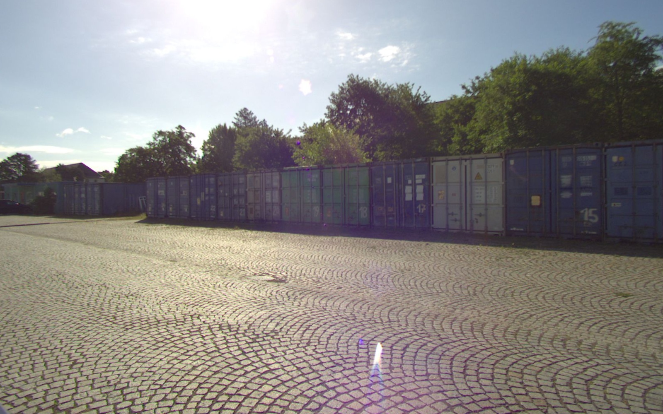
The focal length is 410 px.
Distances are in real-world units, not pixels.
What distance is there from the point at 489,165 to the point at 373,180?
4279mm

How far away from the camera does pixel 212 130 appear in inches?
2505

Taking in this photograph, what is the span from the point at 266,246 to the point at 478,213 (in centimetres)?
687

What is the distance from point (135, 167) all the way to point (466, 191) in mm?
64359

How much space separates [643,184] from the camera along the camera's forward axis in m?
11.0

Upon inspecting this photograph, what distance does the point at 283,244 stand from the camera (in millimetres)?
12282

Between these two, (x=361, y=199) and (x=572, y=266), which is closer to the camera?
(x=572, y=266)

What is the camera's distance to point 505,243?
11827mm

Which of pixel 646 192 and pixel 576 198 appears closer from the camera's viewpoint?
pixel 646 192

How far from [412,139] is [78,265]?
106ft

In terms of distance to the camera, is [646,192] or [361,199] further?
[361,199]

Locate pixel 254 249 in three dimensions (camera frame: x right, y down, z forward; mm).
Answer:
(-2167, 1173, 11557)

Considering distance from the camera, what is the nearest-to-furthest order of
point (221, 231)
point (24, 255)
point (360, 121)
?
point (24, 255) → point (221, 231) → point (360, 121)

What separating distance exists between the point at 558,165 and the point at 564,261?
4.53m

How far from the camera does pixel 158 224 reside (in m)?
21.8

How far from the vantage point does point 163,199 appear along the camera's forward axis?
25.3m

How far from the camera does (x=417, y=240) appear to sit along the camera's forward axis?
12604 millimetres

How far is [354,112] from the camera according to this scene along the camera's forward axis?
3889 cm

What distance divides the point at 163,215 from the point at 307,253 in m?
17.5

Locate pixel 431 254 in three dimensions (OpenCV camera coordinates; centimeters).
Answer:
(236, 109, 998)

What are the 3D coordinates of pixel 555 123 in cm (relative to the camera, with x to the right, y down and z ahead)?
(1568, -573, 2961)

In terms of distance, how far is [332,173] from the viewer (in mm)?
17115

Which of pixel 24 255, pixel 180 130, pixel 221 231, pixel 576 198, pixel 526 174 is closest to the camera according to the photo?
pixel 24 255
